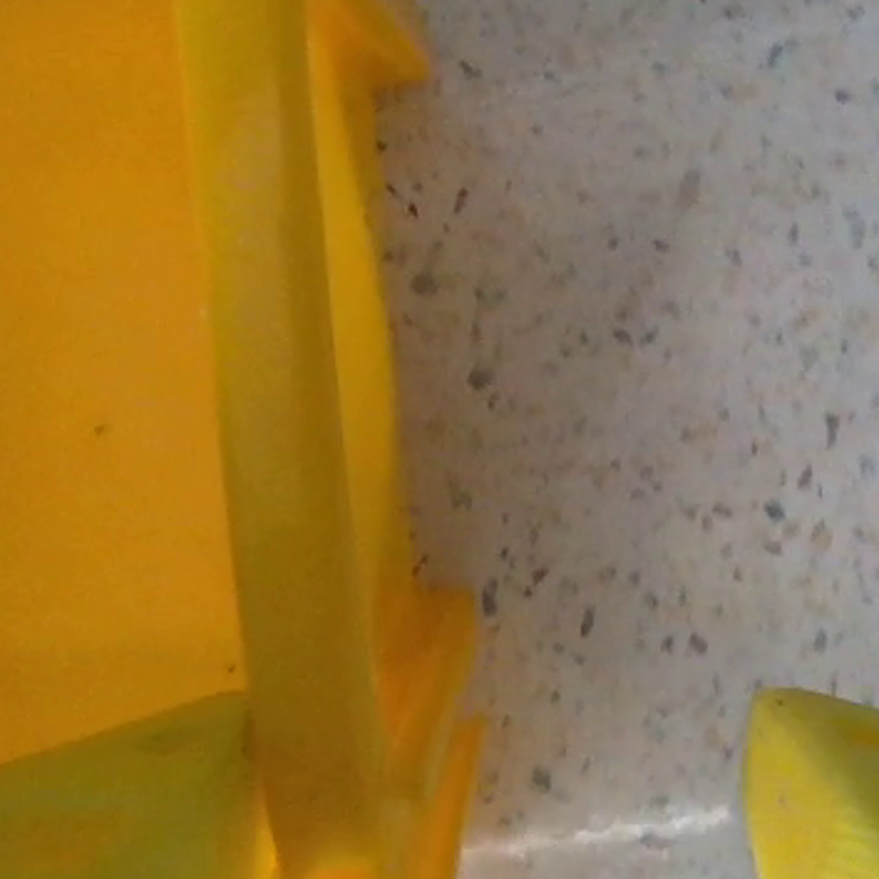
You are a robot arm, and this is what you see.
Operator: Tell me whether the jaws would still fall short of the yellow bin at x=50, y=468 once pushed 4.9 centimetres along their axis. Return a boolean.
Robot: true
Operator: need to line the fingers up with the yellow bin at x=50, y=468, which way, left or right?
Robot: Hmm, left.
